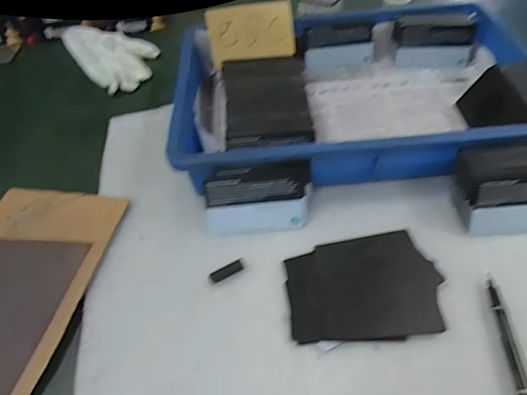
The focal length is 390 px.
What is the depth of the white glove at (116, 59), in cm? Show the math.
Endpoints: (62, 43), (152, 71)
True span ≈ 13.5 cm
Span in pixels = √((152 - 62)² + (71 - 43)²) = 94 px
Depth = focal length × true span / span in pixels = 390 × 13.5 / 94 = 56.0 cm
